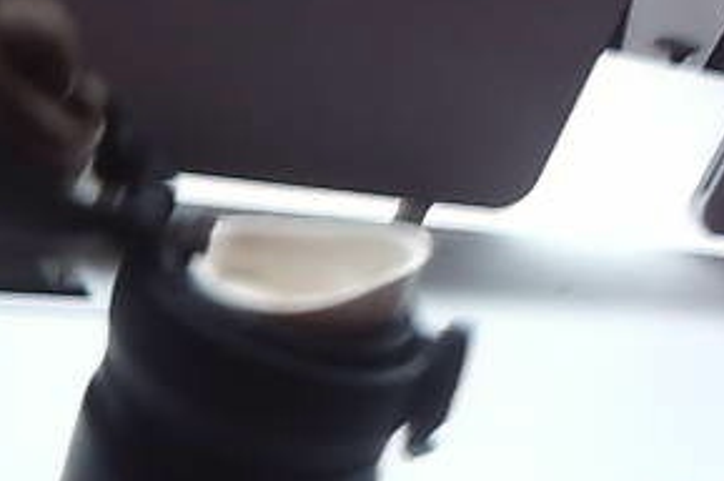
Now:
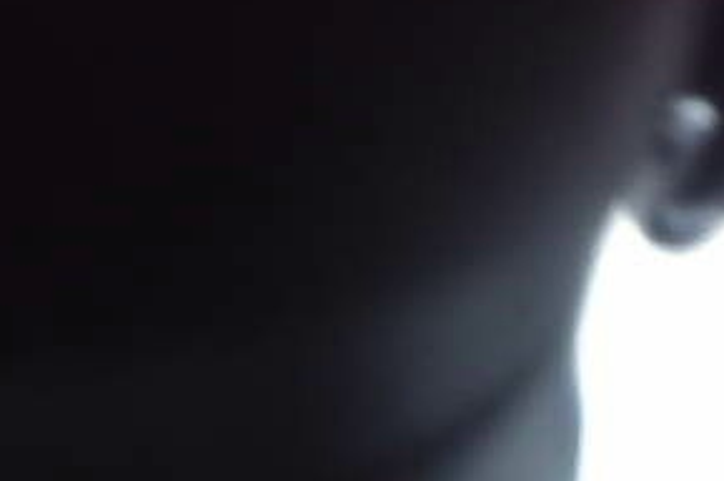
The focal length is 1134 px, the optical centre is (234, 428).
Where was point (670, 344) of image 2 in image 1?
out of view
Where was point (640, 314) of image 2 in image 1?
out of view
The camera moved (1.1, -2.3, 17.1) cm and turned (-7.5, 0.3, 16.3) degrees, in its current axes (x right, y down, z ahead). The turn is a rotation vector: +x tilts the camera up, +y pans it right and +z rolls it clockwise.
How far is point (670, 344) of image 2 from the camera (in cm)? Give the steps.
Match in image 1: out of view, so can't triangulate
Estimated depth ≈ 37.2 cm
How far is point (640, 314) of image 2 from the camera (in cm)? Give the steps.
Match in image 1: out of view, so can't triangulate
Estimated depth ≈ 38.6 cm
